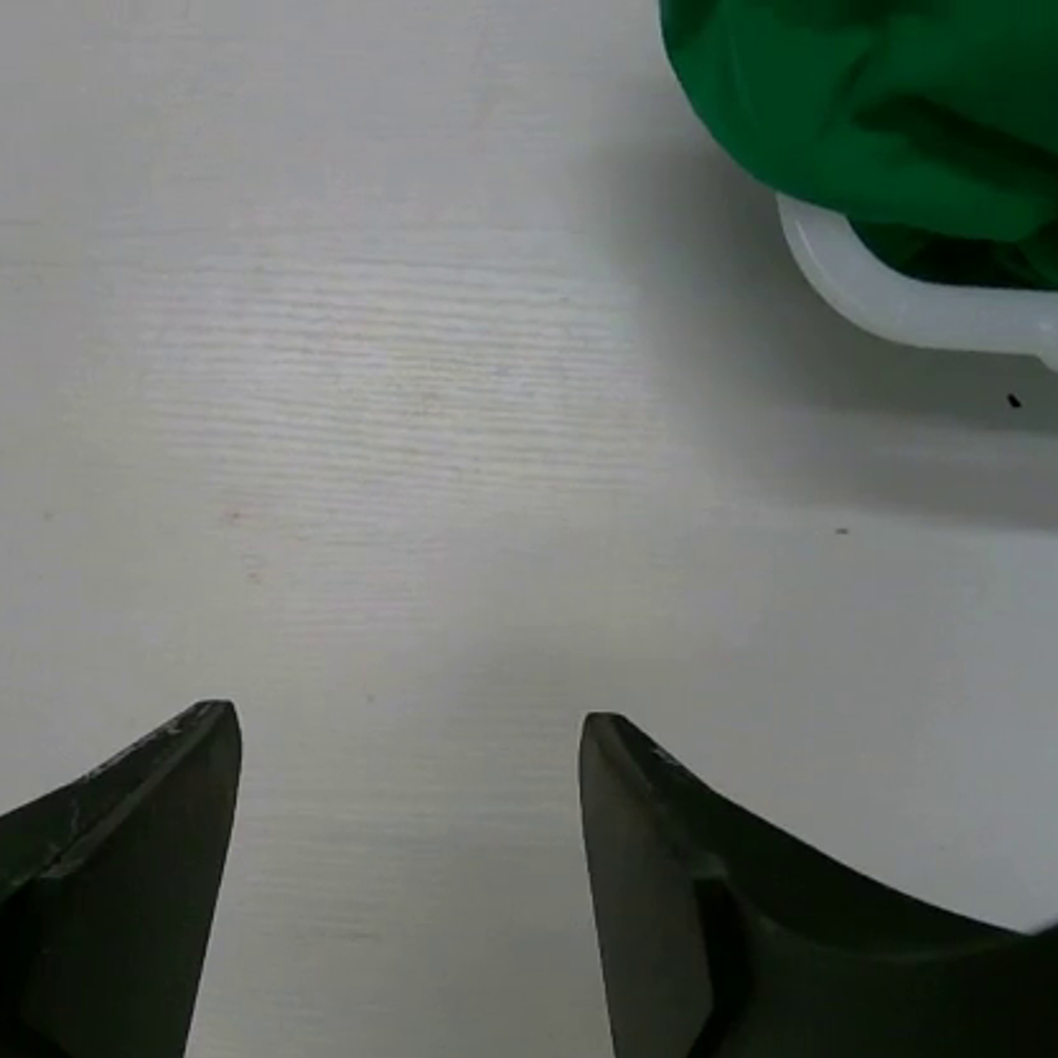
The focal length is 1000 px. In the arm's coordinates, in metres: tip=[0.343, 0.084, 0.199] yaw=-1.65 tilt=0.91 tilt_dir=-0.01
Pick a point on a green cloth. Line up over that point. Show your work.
Green cloth: at (1026, 141)
Where the gripper would land: (478, 688)
Offset right in the image ≈ 0.129 m
Offset up in the image ≈ 0.128 m
Image right, in the arm's axes = (cos(yaw), sin(yaw)) = (cos(-1.65), sin(-1.65)) = (-0.079, -0.997)
Image up, in the arm's axes = (-sin(yaw), cos(yaw)) = (0.997, -0.079)
Move = offset right * image right + offset up * image up = 0.129 * (-0.079, -0.997) + 0.128 * (0.997, -0.079) = (0.117, -0.139) m
New position = tip + move = (0.343, 0.084) + (0.117, -0.139) = (0.460, -0.055) m
Distance to move = sqrt(0.117^2 + (-0.139)^2) = 0.182 m
Lined up before moving (within 0.02 m)? 0.182 >= 0.02, so no
